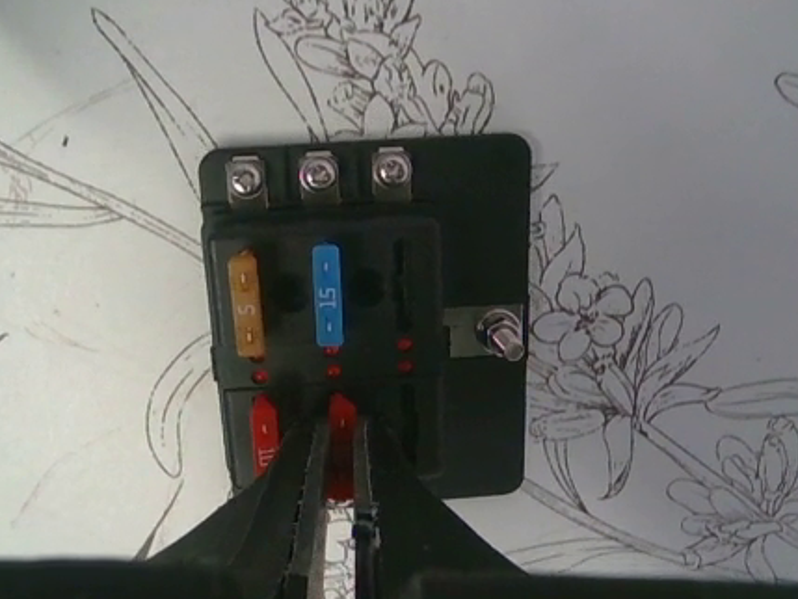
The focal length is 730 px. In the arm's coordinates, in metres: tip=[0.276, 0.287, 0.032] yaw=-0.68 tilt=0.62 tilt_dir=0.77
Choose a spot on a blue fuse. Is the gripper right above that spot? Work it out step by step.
Blue fuse: at (328, 259)
Going straight down, the gripper lands at: (320, 434)
Offset right in the image ≈ 0.002 m
Offset up in the image ≈ 0.035 m
Image right, in the arm's axes = (cos(yaw), sin(yaw)) = (cos(-0.68), sin(-0.68)) = (0.778, -0.629)
Image up, in the arm's axes = (-sin(yaw), cos(yaw)) = (0.629, 0.778)
Move = offset right · image right + offset up · image up = 0.002 · (0.778, -0.629) + 0.035 · (0.629, 0.778) = (0.024, 0.026) m
Target = tip + move = (0.276, 0.287) + (0.024, 0.026) = (0.300, 0.313) m
Distance to move = √(0.024² + 0.026²) = 0.035 m
Lined up (within 0.02 m)? 0.035 ≥ 0.02, so no
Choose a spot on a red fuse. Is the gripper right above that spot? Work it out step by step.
Red fuse: at (265, 421)
Going straight down, the gripper lands at: (320, 434)
Offset right in the image ≈ -0.011 m
Offset up in the image ≈ 0.003 m
Image right, in the arm's axes = (cos(yaw), sin(yaw)) = (cos(-0.68), sin(-0.68)) = (0.778, -0.629)
Image up, in the arm's axes = (-sin(yaw), cos(yaw)) = (0.629, 0.778)
Move = offset right · image right + offset up · image up = -0.011 · (0.778, -0.629) + 0.003 · (0.629, 0.778) = (-0.007, 0.009) m
Target = tip + move = (0.276, 0.287) + (-0.007, 0.009) = (0.269, 0.296) m
Distance to move = √((-0.007)² + 0.009²) = 0.011 m
Lined up (within 0.02 m)? 0.011 < 0.02, so yes
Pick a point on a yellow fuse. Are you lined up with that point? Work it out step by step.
Yellow fuse: at (240, 266)
Going straight down, the gripper lands at: (320, 434)
Offset right in the image ≈ -0.015 m
Offset up in the image ≈ 0.034 m
Image right, in the arm's axes = (cos(yaw), sin(yaw)) = (cos(-0.68), sin(-0.68)) = (0.778, -0.629)
Image up, in the arm's axes = (-sin(yaw), cos(yaw)) = (0.629, 0.778)
Move = offset right · image right + offset up · image up = -0.015 · (0.778, -0.629) + 0.034 · (0.629, 0.778) = (0.010, 0.036) m
Target = tip + move = (0.276, 0.287) + (0.010, 0.036) = (0.286, 0.323) m
Distance to move = √(0.010² + 0.036²) = 0.037 m
Lined up (within 0.02 m)? 0.037 ≥ 0.02, so no
